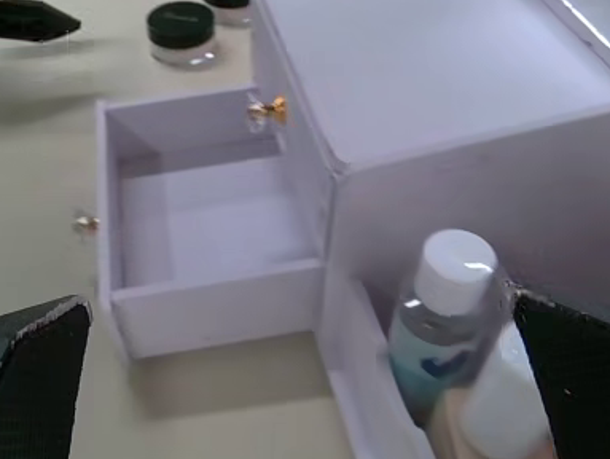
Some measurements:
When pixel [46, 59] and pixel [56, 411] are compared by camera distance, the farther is pixel [46, 59].
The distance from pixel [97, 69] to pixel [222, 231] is 21.3cm.
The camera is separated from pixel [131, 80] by 46.4cm.
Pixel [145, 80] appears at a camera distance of 46.4cm.
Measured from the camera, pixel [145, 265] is 32.4cm away.
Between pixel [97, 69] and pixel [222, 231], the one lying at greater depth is pixel [97, 69].
